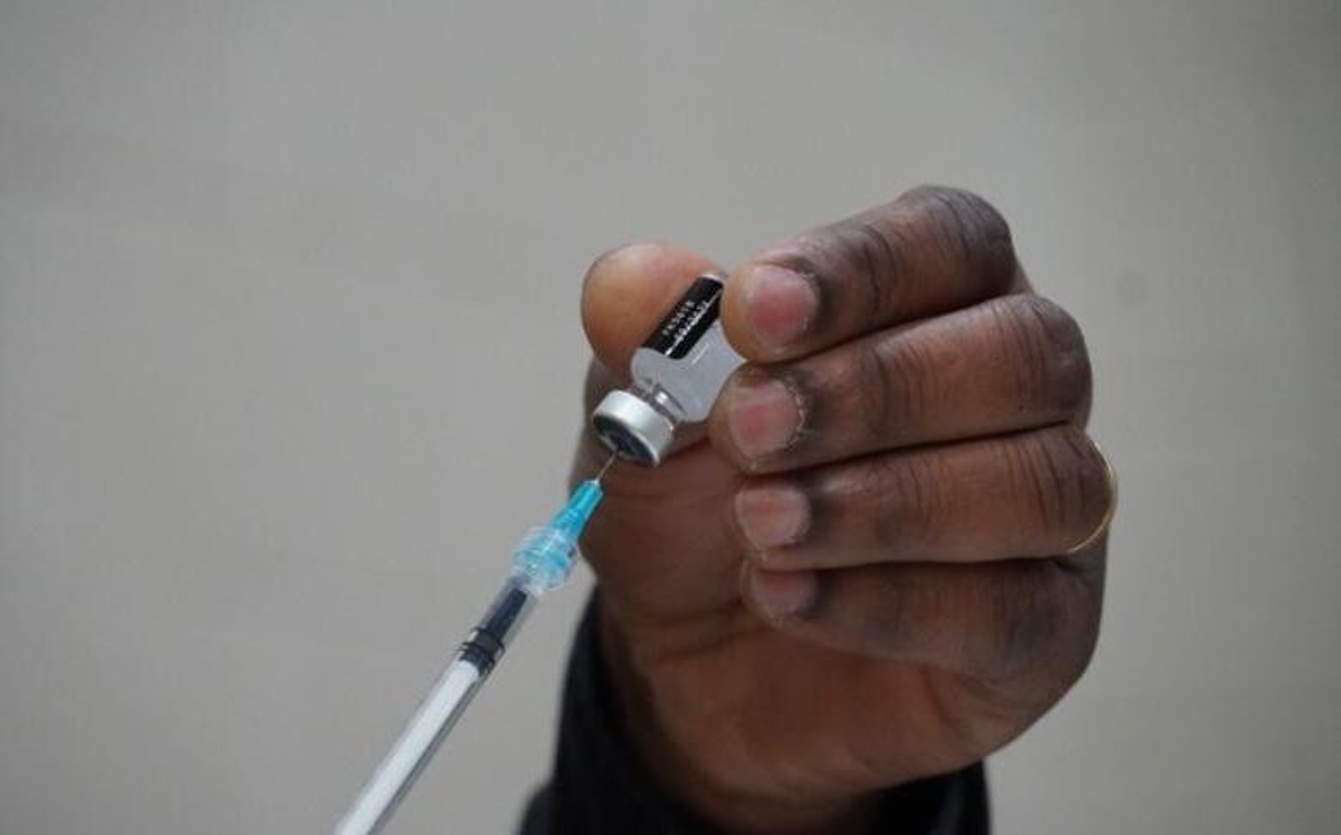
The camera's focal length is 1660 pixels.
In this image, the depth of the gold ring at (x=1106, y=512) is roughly 10.8 inches.
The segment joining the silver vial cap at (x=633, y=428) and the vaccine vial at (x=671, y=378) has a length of 0.5 inches.
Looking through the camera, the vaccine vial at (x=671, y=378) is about 10.7 inches away.
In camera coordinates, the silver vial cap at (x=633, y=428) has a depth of 10.4 inches.
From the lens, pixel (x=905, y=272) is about 10.6 inches away.
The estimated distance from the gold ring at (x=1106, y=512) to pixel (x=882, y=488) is 1.6 inches.
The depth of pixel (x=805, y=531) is 10.3 inches.
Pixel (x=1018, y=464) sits 10.5 inches from the camera.
